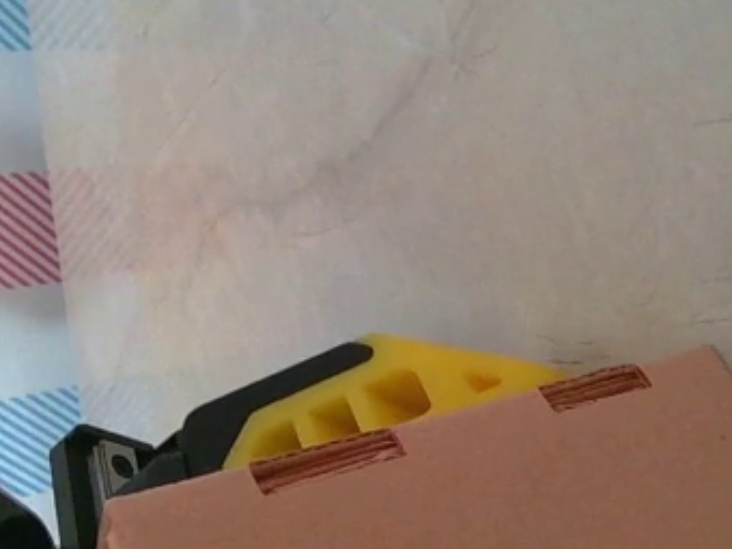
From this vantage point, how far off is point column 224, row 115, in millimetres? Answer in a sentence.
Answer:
Point column 224, row 115 appears at a camera distance of 309 mm.
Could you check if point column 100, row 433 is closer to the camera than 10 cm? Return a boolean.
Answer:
False
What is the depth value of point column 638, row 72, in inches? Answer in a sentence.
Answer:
The depth of point column 638, row 72 is 5.9 in.
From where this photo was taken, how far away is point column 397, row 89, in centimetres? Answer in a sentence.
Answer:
Along the camera's viewing axis, point column 397, row 89 is 21.3 cm out.
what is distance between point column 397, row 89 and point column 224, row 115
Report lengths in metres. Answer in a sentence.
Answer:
The distance separating point column 397, row 89 and point column 224, row 115 is roughly 0.113 m.
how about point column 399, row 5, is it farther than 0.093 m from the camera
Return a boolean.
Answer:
True
